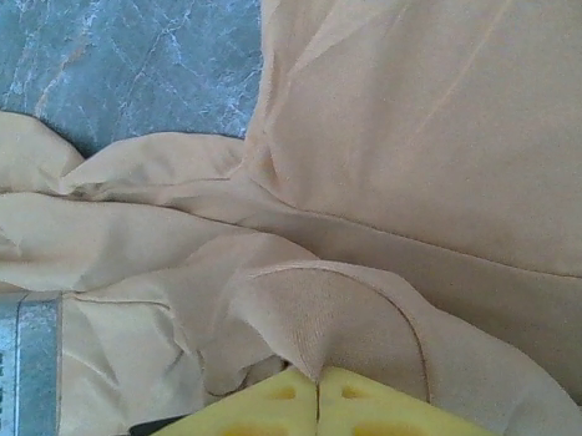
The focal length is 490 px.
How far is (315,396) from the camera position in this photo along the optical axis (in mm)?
78

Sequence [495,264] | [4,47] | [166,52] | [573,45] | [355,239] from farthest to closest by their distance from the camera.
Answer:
[4,47] → [166,52] → [355,239] → [495,264] → [573,45]

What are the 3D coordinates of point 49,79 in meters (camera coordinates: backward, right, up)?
(-0.279, -0.136, 0.078)

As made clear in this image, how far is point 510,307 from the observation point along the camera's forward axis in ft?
0.496

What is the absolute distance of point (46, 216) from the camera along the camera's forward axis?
10.43 inches

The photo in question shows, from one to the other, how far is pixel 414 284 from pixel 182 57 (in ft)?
0.462

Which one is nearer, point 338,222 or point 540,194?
point 540,194

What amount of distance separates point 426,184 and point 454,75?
36 mm

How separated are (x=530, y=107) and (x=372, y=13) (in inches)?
2.31

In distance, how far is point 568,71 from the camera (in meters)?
0.133

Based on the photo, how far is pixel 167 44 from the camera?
22.1 centimetres

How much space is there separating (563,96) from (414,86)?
0.149 feet

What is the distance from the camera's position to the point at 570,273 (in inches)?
5.57

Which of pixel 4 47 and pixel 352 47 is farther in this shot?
pixel 4 47

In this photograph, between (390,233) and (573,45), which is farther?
(390,233)

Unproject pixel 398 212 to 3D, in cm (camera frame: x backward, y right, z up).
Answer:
(-16.7, 3.7, 0.2)

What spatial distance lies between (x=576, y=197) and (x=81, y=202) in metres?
0.221

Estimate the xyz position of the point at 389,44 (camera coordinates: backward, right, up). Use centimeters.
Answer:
(-15.7, 3.2, 5.7)

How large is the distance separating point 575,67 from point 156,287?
169 millimetres

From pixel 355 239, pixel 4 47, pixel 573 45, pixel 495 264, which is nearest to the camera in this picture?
pixel 573 45

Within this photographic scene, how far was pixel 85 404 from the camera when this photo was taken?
243mm

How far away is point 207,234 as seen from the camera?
0.209m

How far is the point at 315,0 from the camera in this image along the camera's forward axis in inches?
6.59
